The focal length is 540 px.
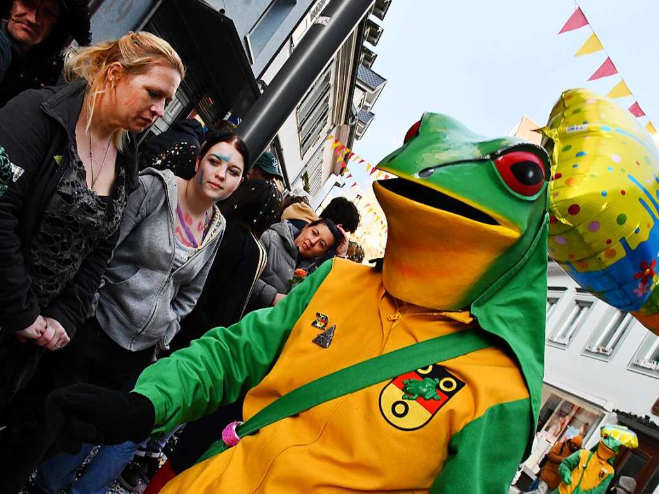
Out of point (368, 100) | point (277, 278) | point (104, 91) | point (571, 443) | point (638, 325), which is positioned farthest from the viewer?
point (368, 100)

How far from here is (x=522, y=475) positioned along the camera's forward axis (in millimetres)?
17078

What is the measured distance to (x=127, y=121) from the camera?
239 cm

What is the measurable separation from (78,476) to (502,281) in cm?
321

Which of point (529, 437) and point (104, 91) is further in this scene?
point (104, 91)

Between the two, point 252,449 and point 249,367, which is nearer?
point 252,449

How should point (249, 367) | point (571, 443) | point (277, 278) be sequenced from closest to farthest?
point (249, 367), point (277, 278), point (571, 443)

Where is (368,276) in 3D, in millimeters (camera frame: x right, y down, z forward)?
(127, 98, 1771)

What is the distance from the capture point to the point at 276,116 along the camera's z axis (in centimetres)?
501

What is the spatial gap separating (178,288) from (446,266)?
203cm

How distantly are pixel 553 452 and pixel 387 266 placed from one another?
1295 centimetres

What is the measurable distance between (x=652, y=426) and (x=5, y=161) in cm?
1470

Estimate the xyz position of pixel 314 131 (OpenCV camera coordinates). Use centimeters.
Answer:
(-77, -602, 2794)

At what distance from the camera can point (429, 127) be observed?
66.2 inches

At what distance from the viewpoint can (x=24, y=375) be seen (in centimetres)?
240

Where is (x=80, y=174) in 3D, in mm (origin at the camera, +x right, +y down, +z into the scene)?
(-1050, -305, 2271)

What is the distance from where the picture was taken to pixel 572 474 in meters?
9.94

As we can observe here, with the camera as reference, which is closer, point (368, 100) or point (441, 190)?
point (441, 190)

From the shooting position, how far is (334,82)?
25.1 meters

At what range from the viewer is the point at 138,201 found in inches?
111

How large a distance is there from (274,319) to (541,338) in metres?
0.83

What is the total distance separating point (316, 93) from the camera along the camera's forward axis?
75.3 ft

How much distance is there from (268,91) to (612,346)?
1561cm
